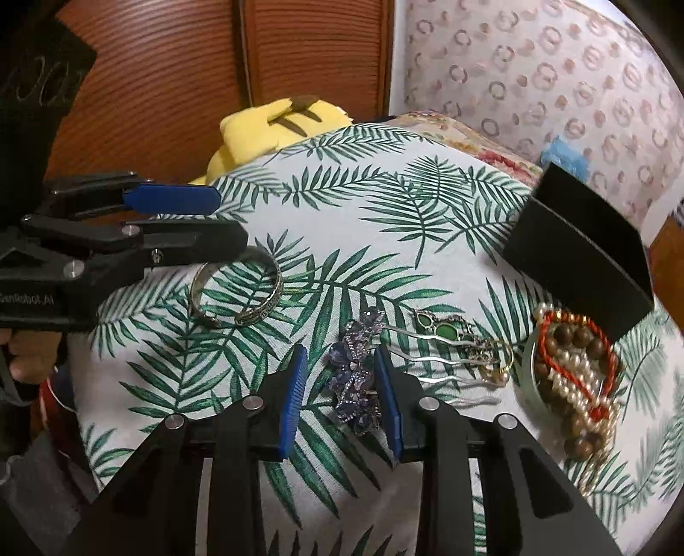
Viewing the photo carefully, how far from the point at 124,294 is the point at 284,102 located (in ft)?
1.899

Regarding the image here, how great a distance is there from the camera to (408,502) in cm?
8.8

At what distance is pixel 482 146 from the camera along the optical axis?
38.69 inches

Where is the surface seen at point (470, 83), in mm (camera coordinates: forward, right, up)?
(1319, 953, 1510)

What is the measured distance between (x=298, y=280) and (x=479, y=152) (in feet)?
3.857

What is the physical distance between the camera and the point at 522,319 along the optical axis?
14.2cm

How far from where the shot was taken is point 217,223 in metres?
0.093

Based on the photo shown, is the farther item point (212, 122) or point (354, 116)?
point (354, 116)

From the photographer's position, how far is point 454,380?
12.3 centimetres

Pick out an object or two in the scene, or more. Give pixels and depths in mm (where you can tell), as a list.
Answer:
- red cord (573, 364)
- purple crystal hairpin (355, 377): 119 mm

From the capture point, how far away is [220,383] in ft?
0.409

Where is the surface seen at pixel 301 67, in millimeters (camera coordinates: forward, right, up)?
(664, -134, 762)

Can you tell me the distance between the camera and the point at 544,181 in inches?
7.54

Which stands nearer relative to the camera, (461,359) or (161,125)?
(461,359)

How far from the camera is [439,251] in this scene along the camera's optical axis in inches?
7.03

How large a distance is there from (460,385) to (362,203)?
0.158m

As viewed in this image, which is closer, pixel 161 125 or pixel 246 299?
pixel 246 299

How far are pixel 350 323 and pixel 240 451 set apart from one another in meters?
0.092
